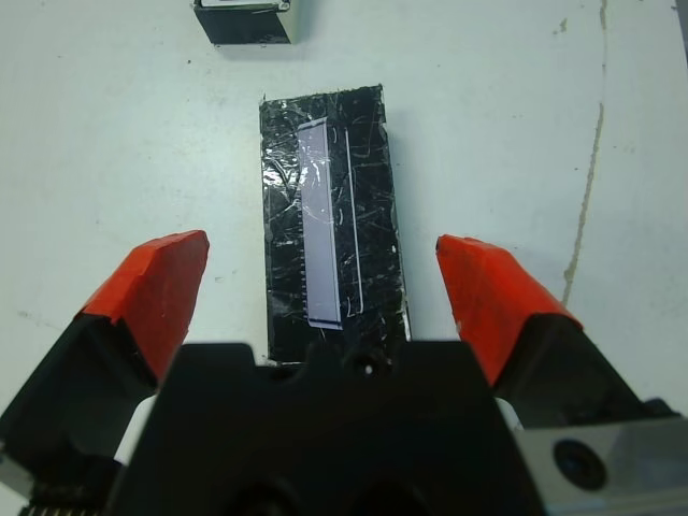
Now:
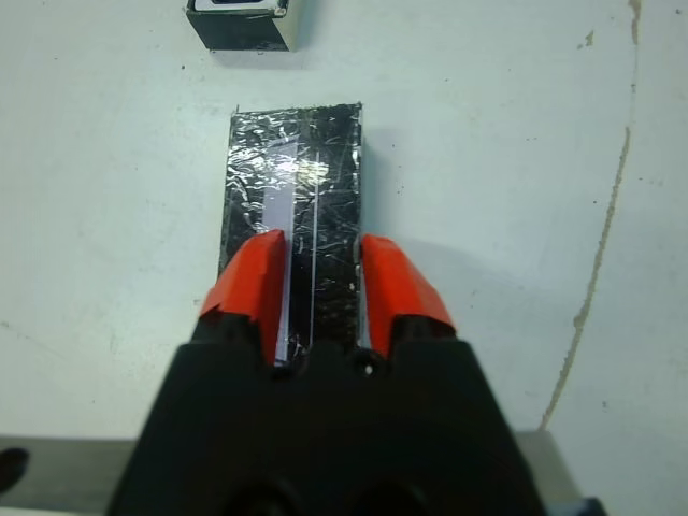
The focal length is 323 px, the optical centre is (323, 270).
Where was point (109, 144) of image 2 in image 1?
[120, 136]
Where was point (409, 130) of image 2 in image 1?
[406, 112]
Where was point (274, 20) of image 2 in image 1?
[278, 14]
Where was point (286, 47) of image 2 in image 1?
[288, 40]
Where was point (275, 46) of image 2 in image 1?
[278, 39]
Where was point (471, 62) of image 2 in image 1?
[459, 50]
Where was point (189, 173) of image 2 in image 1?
[202, 160]
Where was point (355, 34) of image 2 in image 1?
[351, 27]
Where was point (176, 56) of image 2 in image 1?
[182, 51]
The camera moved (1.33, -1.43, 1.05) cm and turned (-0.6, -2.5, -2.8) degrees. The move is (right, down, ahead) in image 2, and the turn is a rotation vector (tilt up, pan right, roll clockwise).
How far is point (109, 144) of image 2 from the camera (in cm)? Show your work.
Match in image 1: (120, 136)
Lens distortion: small
With the camera's turn undone = (120, 136) rotated by (0.6, 2.5, 2.8) degrees = (145, 126)
Parallax in x = 145 − 109 = 36 px
Pixels from centre = 145 − 323 = -178 px
Depth = (focal length × move right − pixels from centre × move ahead) ÷ parallax = (323 × 1.33 − (-178) × 1.05) ÷ 36 = (429.59 − (-186.9)) ÷ 36 = 616.49 ÷ 36 = 17.1 cm
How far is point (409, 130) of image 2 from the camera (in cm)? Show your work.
Match in image 1: (406, 112)
Lens distortion: small
With the camera's turn undone = (406, 112) rotated by (0.6, 2.5, 2.8) degrees = (430, 110)
Parallax in x = 430 − 409 = 21 px
Pixels from centre = 430 − 323 = 107 px
Depth = (focal length × move right − pixels from centre × move ahead) ÷ parallax = (323 × 1.33 − 107 × 1.05) ÷ 21 = (429.59 − 112.35) ÷ 21 = 317.24 ÷ 21 = 15.1 cm
